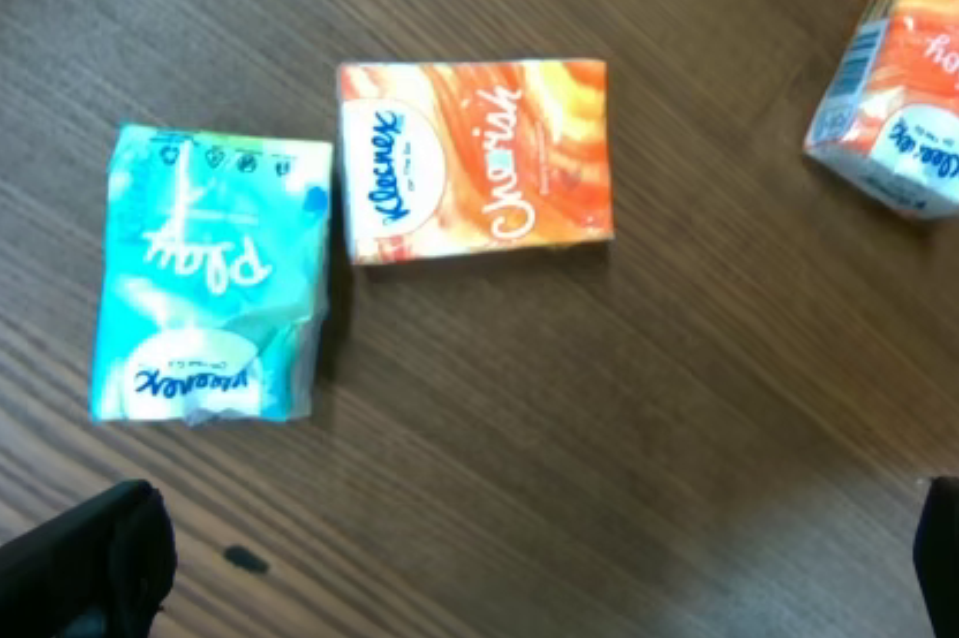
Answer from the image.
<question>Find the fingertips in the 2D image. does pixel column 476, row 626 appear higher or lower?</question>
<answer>lower</answer>
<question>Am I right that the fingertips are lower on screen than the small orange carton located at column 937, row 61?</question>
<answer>yes</answer>
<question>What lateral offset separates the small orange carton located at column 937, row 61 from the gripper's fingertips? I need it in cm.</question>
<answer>right by 12.5 cm</answer>
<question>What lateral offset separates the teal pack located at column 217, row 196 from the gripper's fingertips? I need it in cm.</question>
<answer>left by 7.6 cm</answer>
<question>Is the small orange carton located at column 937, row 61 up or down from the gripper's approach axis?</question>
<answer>up</answer>
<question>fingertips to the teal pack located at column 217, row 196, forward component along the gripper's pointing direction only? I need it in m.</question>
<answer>approximately 0.092 m</answer>
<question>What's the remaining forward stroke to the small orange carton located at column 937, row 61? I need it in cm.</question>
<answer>approximately 17.0 cm</answer>
